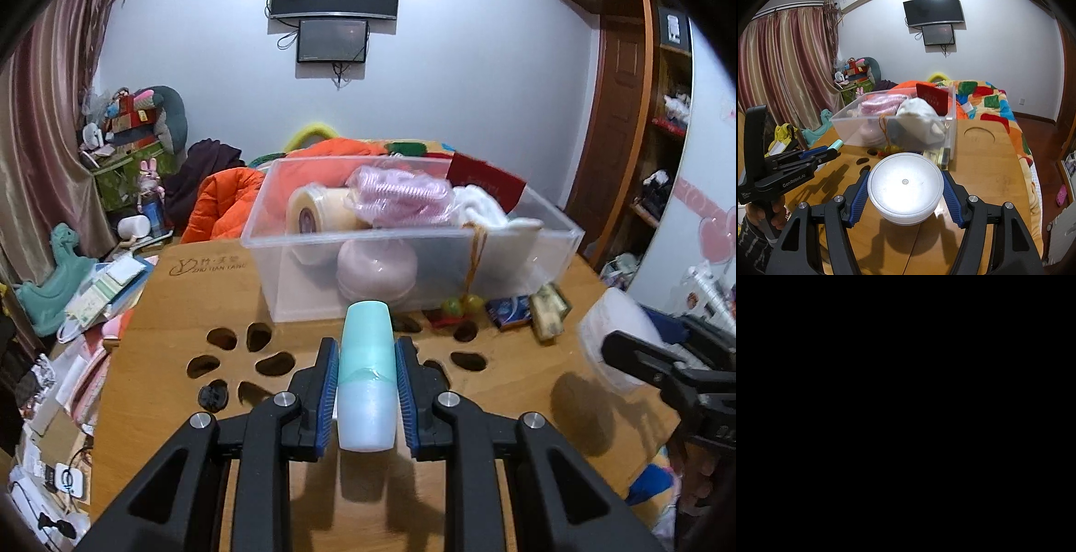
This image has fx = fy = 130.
Operator: What's the length of the vector from the bright blanket near (991, 106) to the bottle near (836, 145)? Use a full sentence.
Robot: Between the bright blanket near (991, 106) and the bottle near (836, 145), the distance is 73.0 centimeters.
Operator: What's the distance from my viewpoint to the bottle near (836, 145)? Use a full sentence.
Robot: The estimated depth of the bottle near (836, 145) from the camera is 20.1 centimeters.
Operator: What depth does the camera see pixel (973, 93) at? Use a full sentence.
Robot: Measured from the camera, pixel (973, 93) is 74.4 centimeters away.
Operator: Determine the distance from pixel (890, 217) to the round white lidded jar near (905, 188). Use a full sentence.
Robot: From pixel (890, 217) to the round white lidded jar near (905, 188) it is 2.6 centimeters.
Operator: Camera distance of the bright blanket near (991, 106)? Use a full sentence.
Robot: Along the camera's viewing axis, the bright blanket near (991, 106) is 57.8 centimeters out.
Operator: What's the z-distance of pixel (988, 132) from the camera? Use a full sentence.
Robot: The range from the camera to pixel (988, 132) is 24.1 centimeters.
Operator: what depth is pixel (854, 246) at
Use a full sentence.
Robot: In this image, the depth of pixel (854, 246) is roughly 11.3 centimeters.
Operator: the depth at the round white lidded jar near (905, 188)? Use a full sentence.
Robot: From where the picture was taken, the round white lidded jar near (905, 188) is about 9.6 centimeters away.
